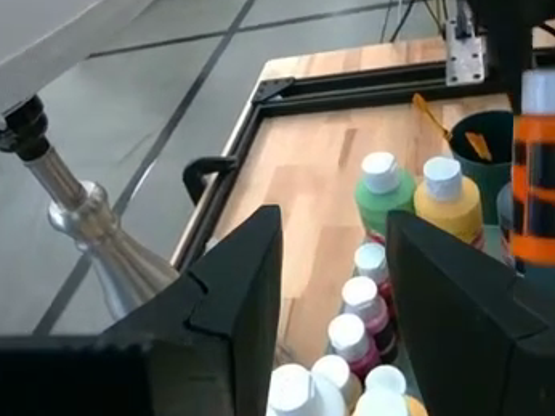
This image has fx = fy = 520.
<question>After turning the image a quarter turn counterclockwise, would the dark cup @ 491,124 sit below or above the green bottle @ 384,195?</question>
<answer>above</answer>
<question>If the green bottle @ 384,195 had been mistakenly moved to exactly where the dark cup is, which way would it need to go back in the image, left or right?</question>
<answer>left</answer>
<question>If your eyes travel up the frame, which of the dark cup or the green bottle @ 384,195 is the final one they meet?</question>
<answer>the dark cup</answer>
